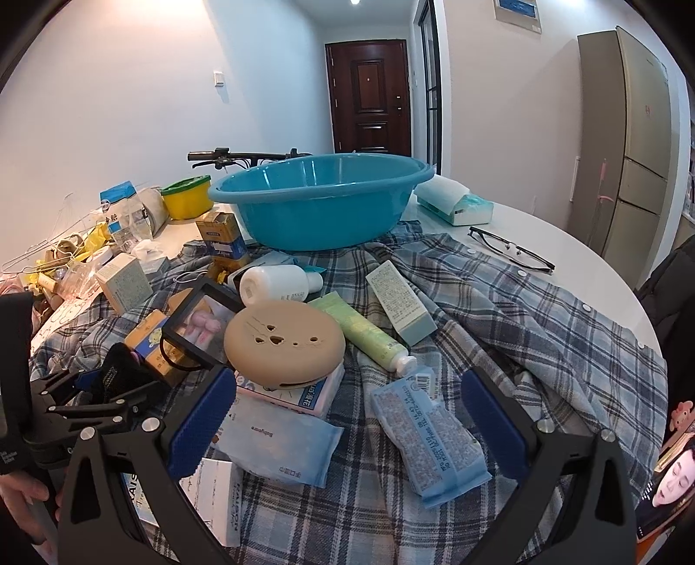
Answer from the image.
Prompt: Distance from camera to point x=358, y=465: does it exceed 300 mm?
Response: No

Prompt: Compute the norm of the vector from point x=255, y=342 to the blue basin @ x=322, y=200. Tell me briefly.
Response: I get 173 mm.

